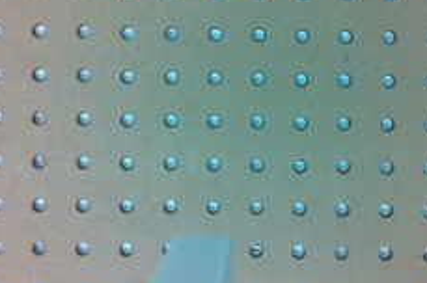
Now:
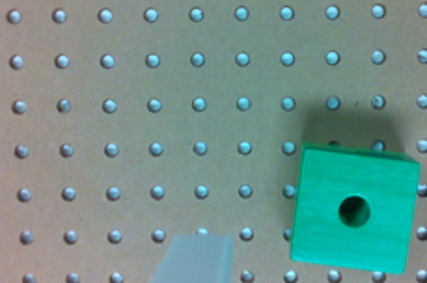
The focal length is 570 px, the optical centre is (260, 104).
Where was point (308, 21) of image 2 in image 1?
[146, 214]
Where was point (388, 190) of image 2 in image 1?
out of view
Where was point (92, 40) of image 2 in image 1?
out of view
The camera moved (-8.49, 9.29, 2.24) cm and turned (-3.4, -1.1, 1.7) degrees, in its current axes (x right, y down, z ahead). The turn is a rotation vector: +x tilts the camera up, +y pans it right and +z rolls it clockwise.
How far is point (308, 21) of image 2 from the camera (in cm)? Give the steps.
In image 1: (146, 214)
Lens distortion: small
With the camera's turn undone = (146, 214) rotated by (3.4, 1.1, -1.7) degrees = (161, 182)
Disparity in y = 182 − 21 = 161 px
Pixels from centre = 182 − 104 = 78 px
Depth = (focal length × move down − pixels from centre × move ahead) / disparity = (570 × 9.29 − 78 × 2.24) / 161 = (5295.3 − 174.72) / 161 = 5120.58 / 161 = 31.8 cm
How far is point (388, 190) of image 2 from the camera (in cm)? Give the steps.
In image 1: out of view, so can't triangulate
Depth by eye ≈ 29.3 cm
